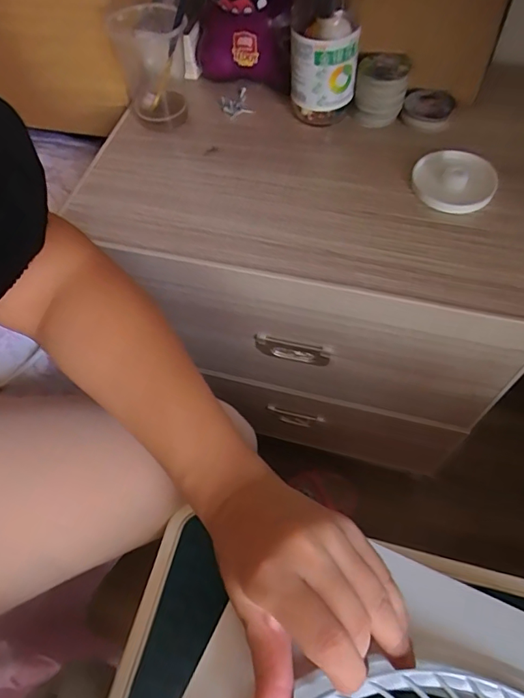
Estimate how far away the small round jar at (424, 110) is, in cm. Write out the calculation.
Endpoints: (401, 110), (454, 110)
Physical size ≈ 5.0 cm
Size in pixels = 454 - 401 = 53 px
Focal length ≈ 470 px
Depth = focal length * physical size / size in pixels = 470 * 5.0 / 53 = 44.3 cm
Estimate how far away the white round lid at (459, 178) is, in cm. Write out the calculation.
Endpoints: (411, 182), (498, 182)
Physical size ≈ 7.5 cm
Size in pixels = 498 - 411 = 87 px
Depth = focal length * physical size / size in pixels = 470 * 7.5 / 87 = 40.5 cm
